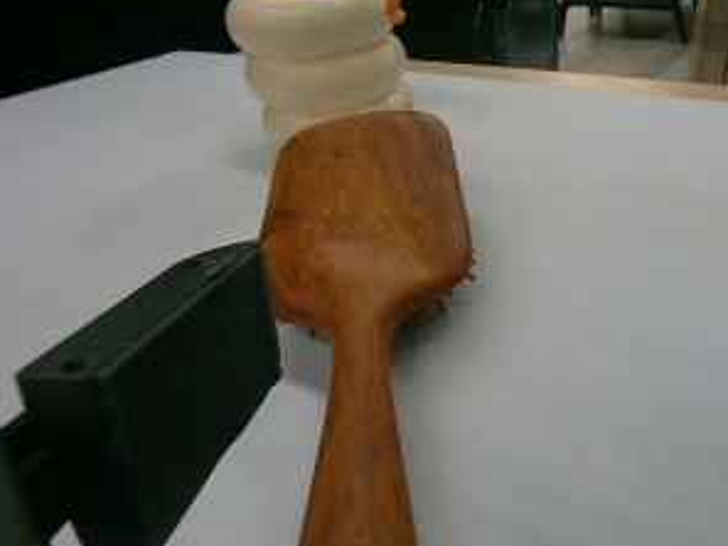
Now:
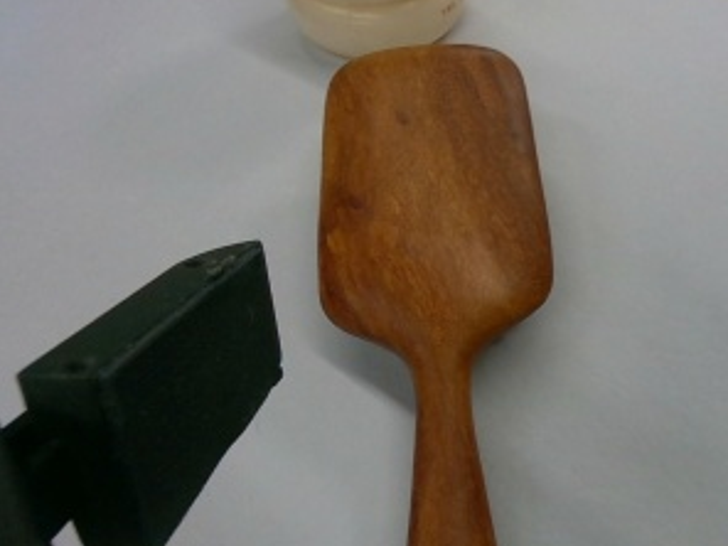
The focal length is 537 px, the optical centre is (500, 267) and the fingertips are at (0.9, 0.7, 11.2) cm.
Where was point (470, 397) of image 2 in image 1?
[389, 359]
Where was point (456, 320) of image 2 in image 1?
[373, 286]
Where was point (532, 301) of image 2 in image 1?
[449, 273]
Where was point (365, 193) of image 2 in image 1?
[300, 205]
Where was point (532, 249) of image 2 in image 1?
[448, 233]
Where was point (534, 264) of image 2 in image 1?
[451, 243]
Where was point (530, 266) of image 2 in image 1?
[446, 245]
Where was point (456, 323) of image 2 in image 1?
[373, 288]
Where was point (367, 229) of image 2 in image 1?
[299, 229]
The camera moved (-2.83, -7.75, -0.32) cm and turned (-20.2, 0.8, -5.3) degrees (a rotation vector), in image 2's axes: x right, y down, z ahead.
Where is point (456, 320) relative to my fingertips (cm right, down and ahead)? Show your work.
Same point in image 1: (373, 286)
Lens distortion: small
With the camera's turn undone = (373, 286) rotated by (20.2, -0.8, 5.3) degrees = (366, 77)
Parallax in y = 77 − 320 = -243 px
Pixels from centre = 77 − 267 = -190 px
Depth = (focal length × move down − pixels from centre × move ahead) / parallax = (537 × (-7.75) − (-190) × (-0.32)) / (-243) = (-4161.75 − 60.8) / (-243) = -4222.55 / (-243) = 17.4 cm
Right of the camera = (x − centre x) × depth / focal length = (456 − 500) × 17.4 / 537 = -1.4 cm
Down from the camera = (y − centre y) × depth / focal length = (320 − 267) × 17.4 / 537 = 1.7 cm
From the fingertips = (right, down, depth) − fingertips = (-1.4, 1.7, 17.4) − (0.9, 0.7, 11.2) = (-2.3, 1.0, 6.2) cm
If I closed now, would that point be between the fingertips? no
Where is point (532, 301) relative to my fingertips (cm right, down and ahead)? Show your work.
Same point in image 1: (449, 273)
Lens distortion: small
With the camera's turn undone = (449, 273) rotated by (20.2, -0.8, 5.3) degrees = (447, 71)
Parallax in y = 71 − 301 = -230 px
Pixels from centre = 71 − 267 = -196 px
Depth = (focal length × move down − pixels from centre × move ahead) / parallax = (537 × (-7.75) − (-196) × (-0.32)) / (-230) = (-4161.75 − 62.72) / (-230) = -4224.47 / (-230) = 18.4 cm
Right of the camera = (x − centre x) × depth / focal length = (532 − 500) × 18.4 / 537 = 1.1 cm
Down from the camera = (y − centre y) × depth / focal length = (301 − 267) × 18.4 / 537 = 1.2 cm
From the fingertips = (right, down, depth) − fingertips = (1.1, 1.2, 18.4) − (0.9, 0.7, 11.2) = (0.2, 0.5, 7.2) cm
If I closed now, would that point be between the fingertips? no
